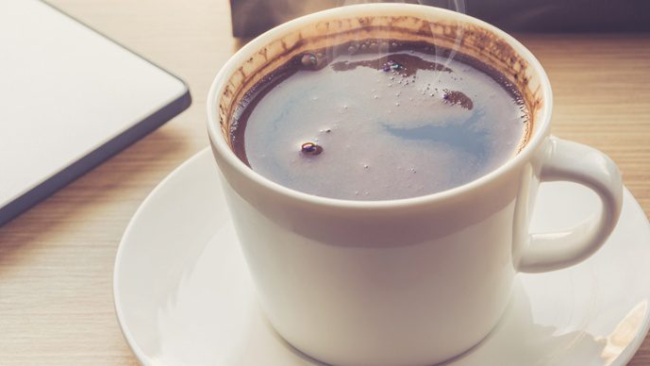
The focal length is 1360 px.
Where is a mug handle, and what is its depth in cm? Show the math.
Location: (590, 229)
Opposite edges: (555, 270), (595, 149)
Span in the image = √((595 − 555)² + (270 − 149)²) = 127 px
Real span ≈ 2.7 cm
Distance = focal length × real span / span in the image = 1360 × 2.7 / 127 = 28.9 cm
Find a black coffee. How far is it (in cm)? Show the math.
Location: (378, 122)
Opposite edges: (231, 130), (526, 116)
Span in the image = √((526 − 231)² + (130 − 116)²) = 295 px
Real span ≈ 6.8 cm
Distance = focal length × real span / span in the image = 1360 × 6.8 / 295 = 31.3 cm
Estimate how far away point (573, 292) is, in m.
0.31
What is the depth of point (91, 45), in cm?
40.0
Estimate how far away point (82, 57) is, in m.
0.40
